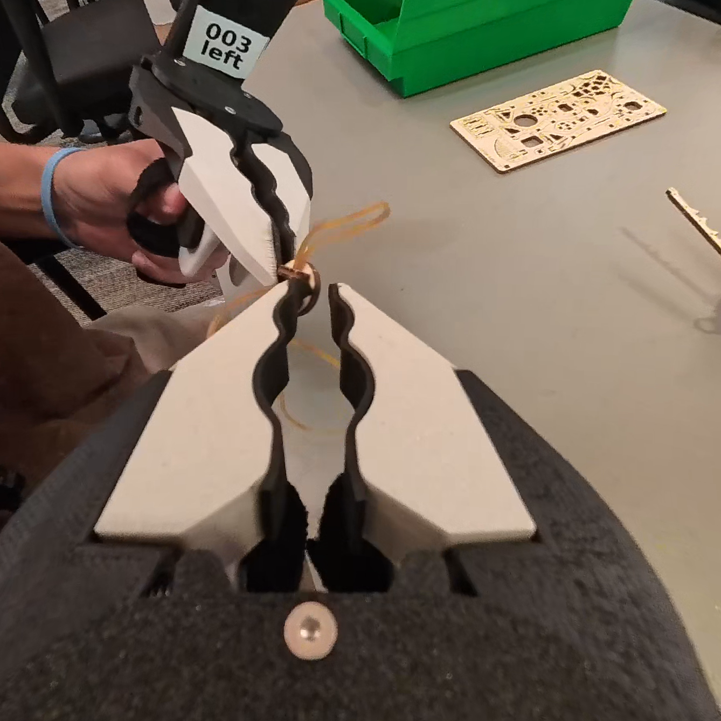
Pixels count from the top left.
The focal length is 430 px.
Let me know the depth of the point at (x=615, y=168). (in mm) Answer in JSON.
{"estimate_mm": 376}
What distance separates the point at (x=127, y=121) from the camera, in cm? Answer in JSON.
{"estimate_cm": 143.8}
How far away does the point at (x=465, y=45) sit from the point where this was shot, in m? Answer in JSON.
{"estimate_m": 0.431}
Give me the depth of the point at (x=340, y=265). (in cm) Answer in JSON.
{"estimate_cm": 34.4}
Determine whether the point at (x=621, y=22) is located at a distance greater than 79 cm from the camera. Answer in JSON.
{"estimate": false}
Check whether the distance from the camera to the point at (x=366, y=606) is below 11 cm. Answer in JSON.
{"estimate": true}
